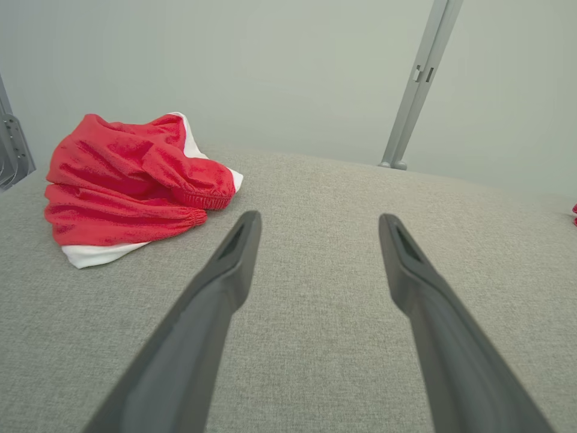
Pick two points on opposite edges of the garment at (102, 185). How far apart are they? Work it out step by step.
Physical span ≈ 18.0 cm
Edges: (44, 209), (197, 148)
Apparent span = sqrt((197 - 44)^2 + (209 - 148)^2) = 165 px
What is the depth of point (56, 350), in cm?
18.1
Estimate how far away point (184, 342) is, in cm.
6.3
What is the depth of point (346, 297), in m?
0.25
